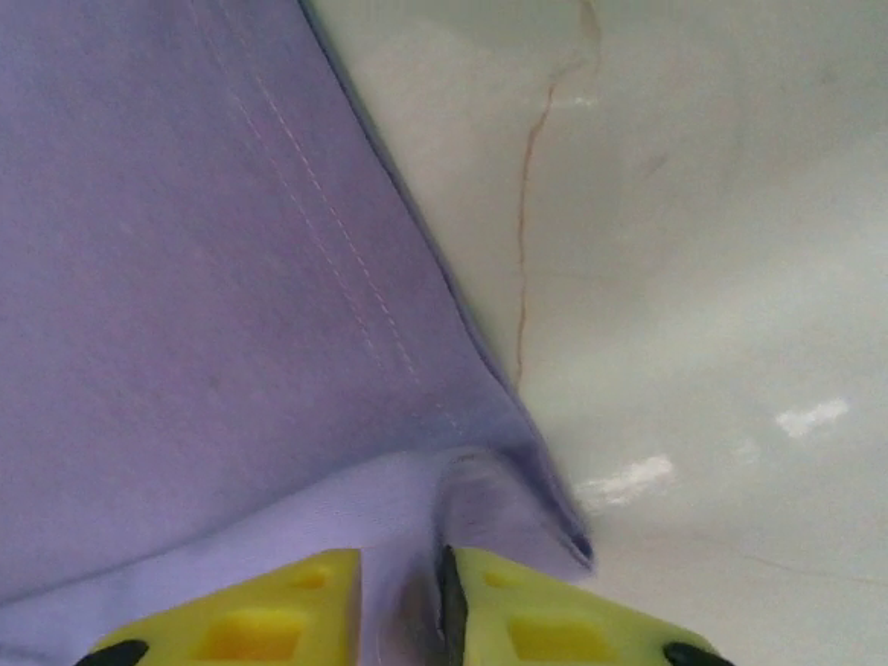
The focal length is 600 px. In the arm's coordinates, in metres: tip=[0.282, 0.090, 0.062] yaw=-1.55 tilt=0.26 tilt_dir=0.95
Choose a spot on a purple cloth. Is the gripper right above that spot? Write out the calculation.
Purple cloth: at (185, 305)
Spot straight below the gripper: (442, 472)
Gap right in the picture ≈ -0.064 m
Gap up in the picture ≈ 0.030 m
Picture right, in the arm's axes = (cos(yaw), sin(yaw)) = (cos(-1.55), sin(-1.55)) = (0.021, -1.000)
Picture up, in the arm's axes = (-sin(yaw), cos(yaw)) = (1.000, 0.021)
Move = gap right × picture right + gap up × picture up = -0.064 × (0.021, -1.000) + 0.030 × (1.000, 0.021) = (0.029, 0.065) m
Goal = tip + move = (0.282, 0.090) + (0.029, 0.065) = (0.311, 0.155) m
Distance to move = √(0.029² + 0.065²) = 0.071 m
Lined up (within 0.02 m)? 0.071 ≥ 0.02, so no
